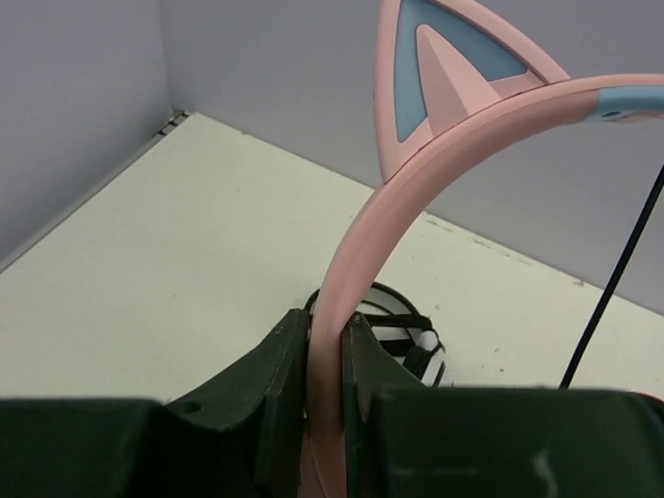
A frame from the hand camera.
Can you estimate how far the pink headband at pixel <363, 239> is from pixel <28, 330>? -> Approx. 492 millimetres
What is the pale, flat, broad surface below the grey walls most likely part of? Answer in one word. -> Table
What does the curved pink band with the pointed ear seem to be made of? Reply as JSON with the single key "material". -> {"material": "plastic"}
Tell me the distance from the viewpoint to pixel <258, 37>. -> Approx. 627 millimetres
Give me the depth of pixel <43, 78>. -> Approx. 526 millimetres
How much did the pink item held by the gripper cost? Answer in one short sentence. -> The photo can't show its price, so I can't tell.
Which one's nearer, the pink headband at pixel <363, 239> or pixel <209, 264>? -> The pink headband at pixel <363, 239>
